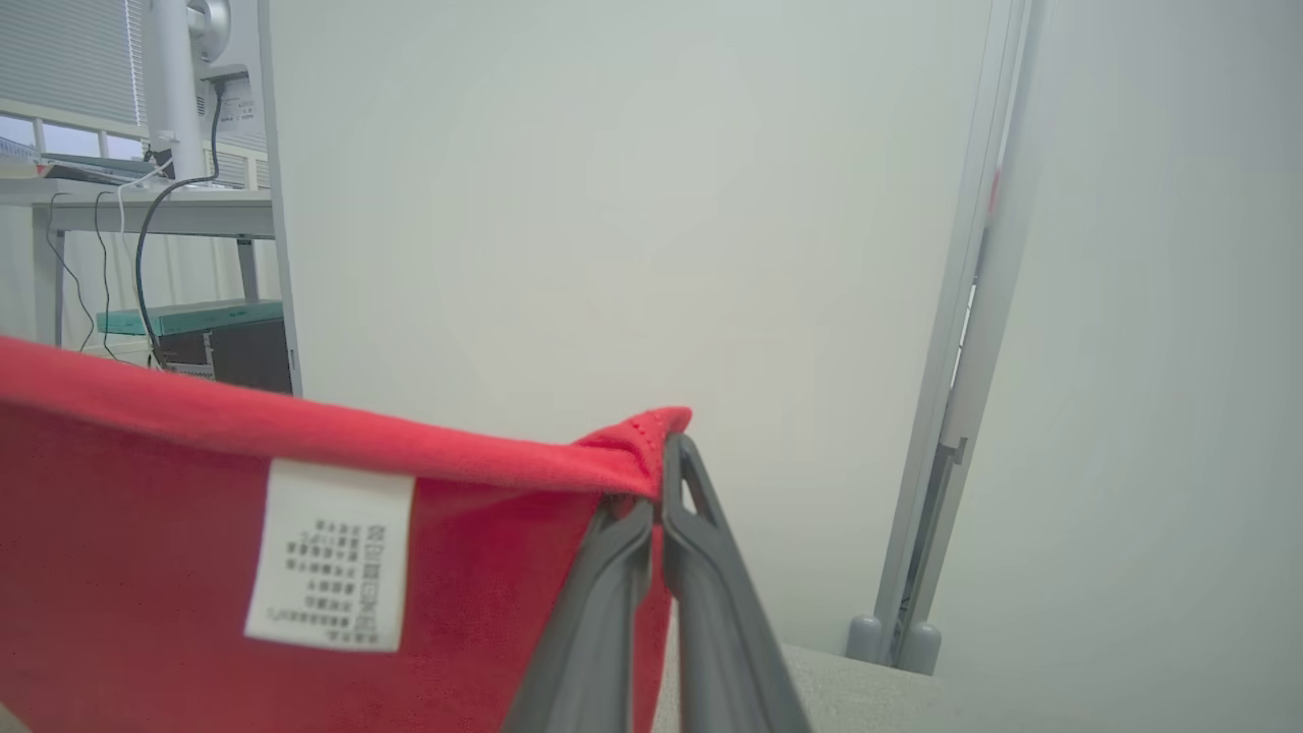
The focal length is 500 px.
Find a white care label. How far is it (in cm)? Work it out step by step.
Location: (237, 115)
Endpoints: (240, 78), (240, 132)
Size in pixels = 132 − 78 = 54 px
True size ≈ 10.0 cm
Depth = focal length × true size ÷ size in pixels = 500 × 10.0 ÷ 54 = 92.6 cm
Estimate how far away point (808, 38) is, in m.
0.528
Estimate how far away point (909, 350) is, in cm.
57.7
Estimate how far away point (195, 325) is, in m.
1.211
